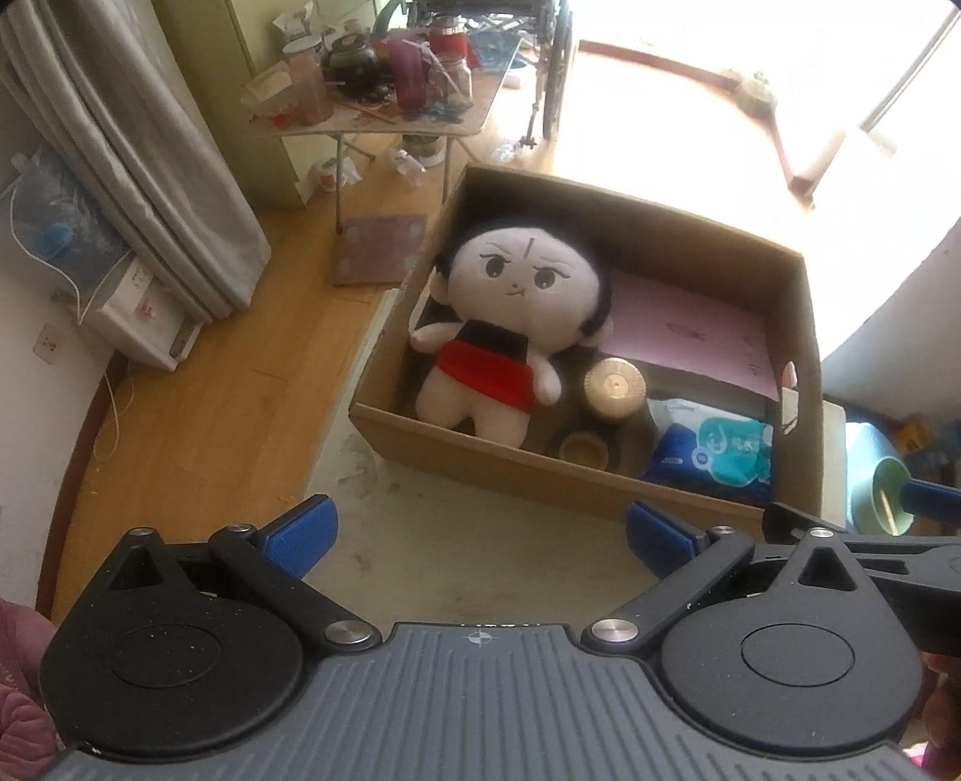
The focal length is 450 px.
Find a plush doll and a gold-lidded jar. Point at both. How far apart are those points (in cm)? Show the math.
Plush doll: pixel (511, 336), depth ≈ 33.0 cm
Gold-lidded jar: pixel (612, 391), depth ≈ 33.0 cm
Gap in the image plane ≈ 8.7 cm
Depth gap = 33.0 − 33.0 = 0.0 cm
Total distance = √(gap in the image plane² + depth gap²) = √(8.7² + 0.0²) = 8.7 cm
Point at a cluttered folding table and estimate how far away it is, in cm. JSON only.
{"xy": [384, 114], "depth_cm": 68.7}
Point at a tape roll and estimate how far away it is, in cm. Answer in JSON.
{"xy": [582, 449], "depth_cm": 34.6}
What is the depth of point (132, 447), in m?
0.91
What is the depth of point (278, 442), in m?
0.92
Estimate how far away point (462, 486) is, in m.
0.36
